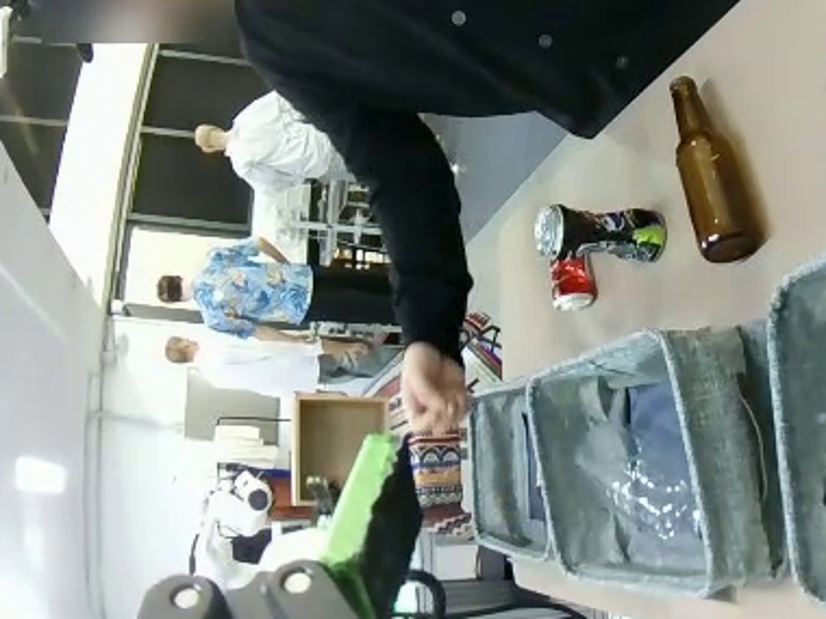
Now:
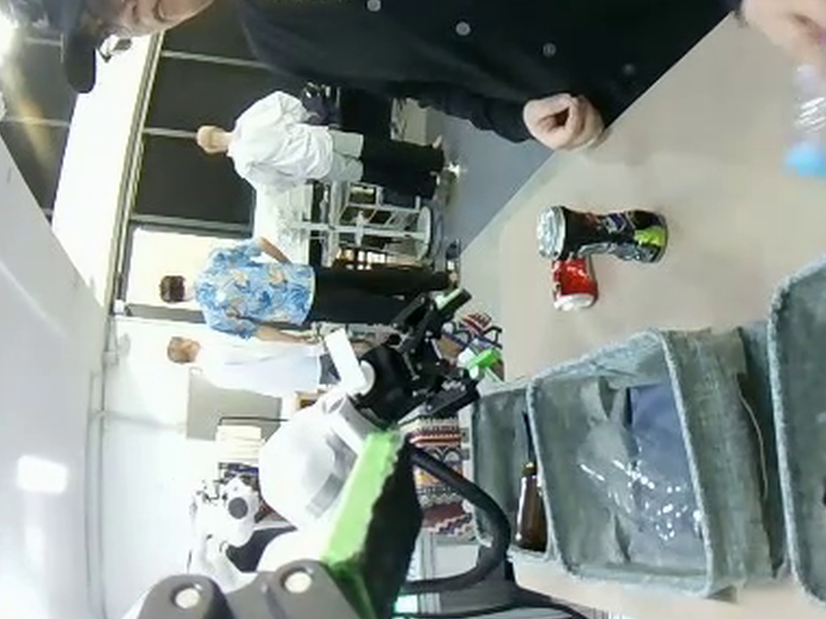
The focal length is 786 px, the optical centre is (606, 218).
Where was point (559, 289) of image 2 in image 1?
[558, 289]
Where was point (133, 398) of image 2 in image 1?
[132, 398]
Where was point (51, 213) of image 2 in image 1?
[48, 213]
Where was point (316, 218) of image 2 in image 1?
[314, 217]
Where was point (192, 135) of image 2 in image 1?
[190, 135]
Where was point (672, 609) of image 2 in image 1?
[672, 609]
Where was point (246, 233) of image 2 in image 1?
[245, 232]
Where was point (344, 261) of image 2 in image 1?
[343, 260]
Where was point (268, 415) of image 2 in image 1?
[267, 415]
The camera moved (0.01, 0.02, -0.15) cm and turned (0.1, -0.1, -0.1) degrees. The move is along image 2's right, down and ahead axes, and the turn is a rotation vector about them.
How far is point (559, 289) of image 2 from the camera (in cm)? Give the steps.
Match in image 1: (558, 289)
Lens distortion: small
Corrected for the turn = (558, 289) rotated by (-0.1, 0.1, 0.1) degrees = (559, 290)
Disparity in y = 290 − 289 = 1 px, too small to triangulate
Depth by eye ≈ 96.2 cm
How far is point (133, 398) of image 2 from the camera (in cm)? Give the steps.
Match in image 1: (132, 398)
Lens distortion: too large to triangulate
Depth by eye ≈ 495.7 cm
